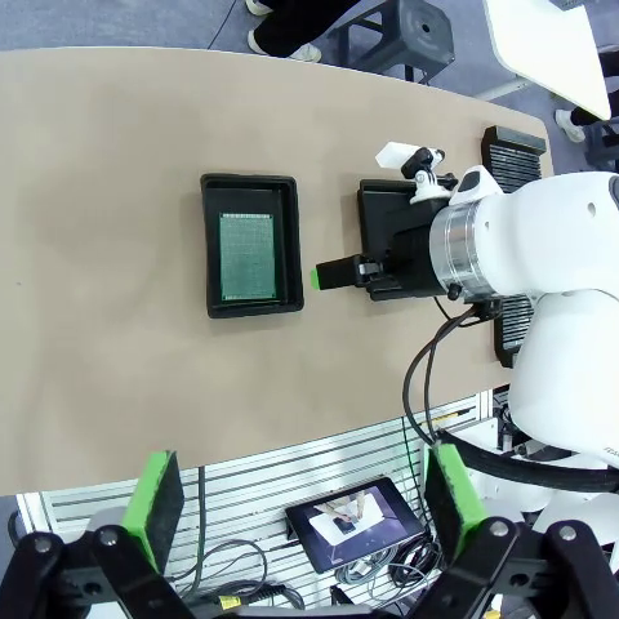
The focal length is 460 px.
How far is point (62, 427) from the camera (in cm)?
53.5
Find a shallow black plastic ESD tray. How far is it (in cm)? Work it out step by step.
Pixel: (239, 194)
Opposite edges: (249, 176), (255, 315)
Apparent size = sqrt((255 - 249)^2 + (315 - 176)^2) = 139 px
Physical size ≈ 19.1 cm
Depth = focal length * physical size / apparent size = 460 * 19.1 / 139 = 63.2 cm
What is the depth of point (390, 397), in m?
0.766
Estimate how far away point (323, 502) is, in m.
0.863
